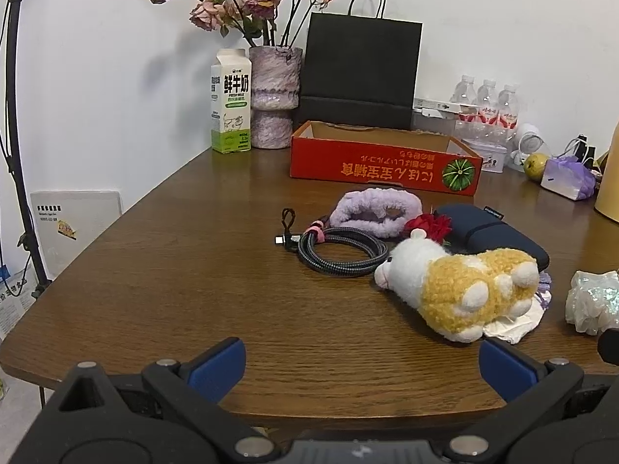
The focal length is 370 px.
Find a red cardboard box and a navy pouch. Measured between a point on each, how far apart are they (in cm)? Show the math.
Red cardboard box: pixel (420, 160), depth ~ 58.7 cm
Navy pouch: pixel (477, 229), depth ~ 36.9 cm
Gap in the image plane ~ 12.8 cm
Depth gap = 58.7 - 36.9 = 21.8 cm
Total distance = sqrt(gap in the image plane**2 + depth gap**2) = sqrt(12.8**2 + 21.8**2) = 25.3 cm
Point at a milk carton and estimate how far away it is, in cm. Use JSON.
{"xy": [232, 69], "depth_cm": 66.8}
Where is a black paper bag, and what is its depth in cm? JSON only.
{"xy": [360, 63], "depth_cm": 72.8}
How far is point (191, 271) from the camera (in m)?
0.32
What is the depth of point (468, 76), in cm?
82.8
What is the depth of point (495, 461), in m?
0.06
